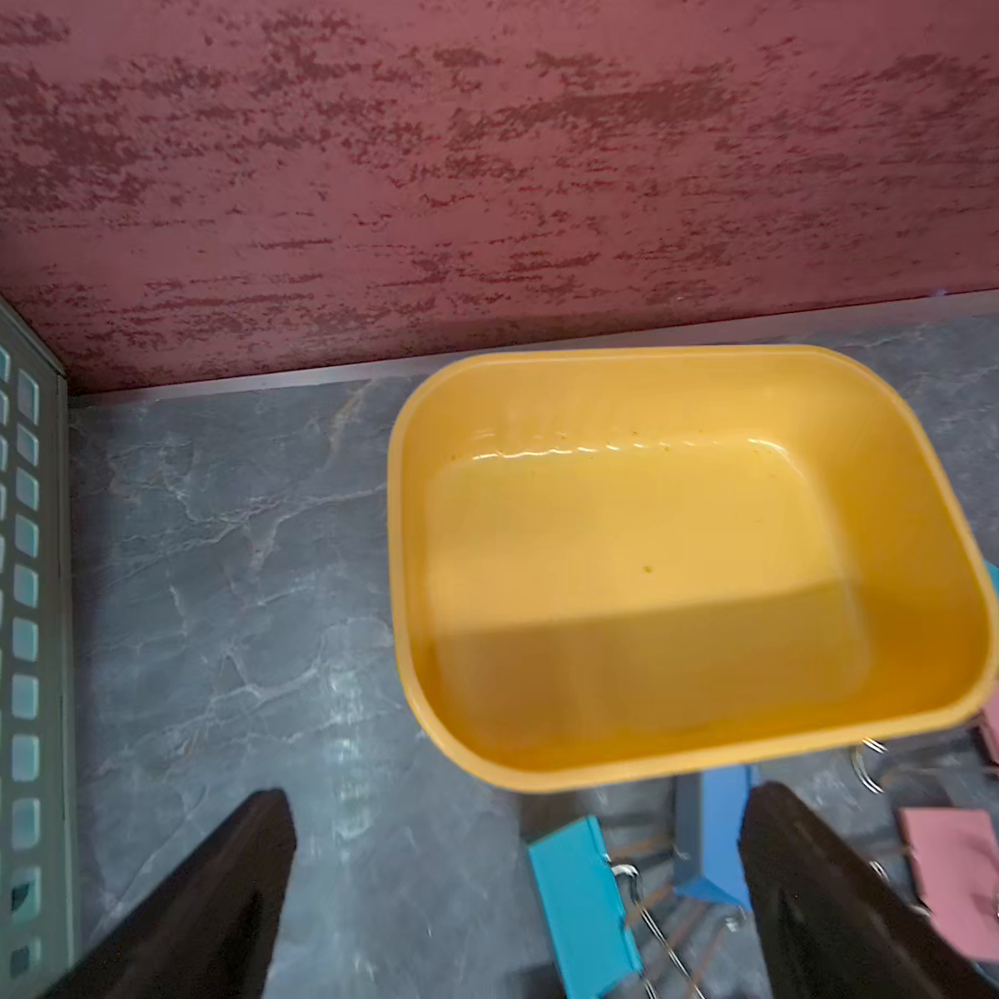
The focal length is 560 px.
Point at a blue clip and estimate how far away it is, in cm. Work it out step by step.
Position in the image: (598, 955)
Opposite edges: (546, 921), (621, 898)
Size in pixels = √((621 - 546)² + (921 - 898)²) = 78 px
Physical size ≈ 3.1 cm
Depth = focal length × physical size / size in pixels = 560 × 3.1 / 78 = 22.3 cm
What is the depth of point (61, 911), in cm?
19.5
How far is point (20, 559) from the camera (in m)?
0.219
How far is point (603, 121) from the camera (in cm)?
24.5
